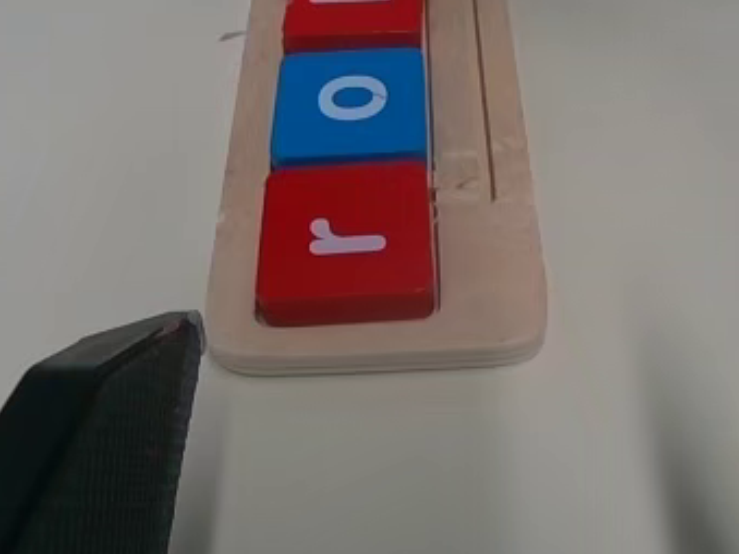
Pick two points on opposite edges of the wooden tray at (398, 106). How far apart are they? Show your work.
Physical span ≈ 6.0 cm
Opposite edges: (234, 113), (519, 102)
Apparent span = √((519 − 234)² + (113 − 102)²) = 285 px
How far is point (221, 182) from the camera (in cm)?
17.7
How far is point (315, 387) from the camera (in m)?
0.148
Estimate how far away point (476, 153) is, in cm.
17.1
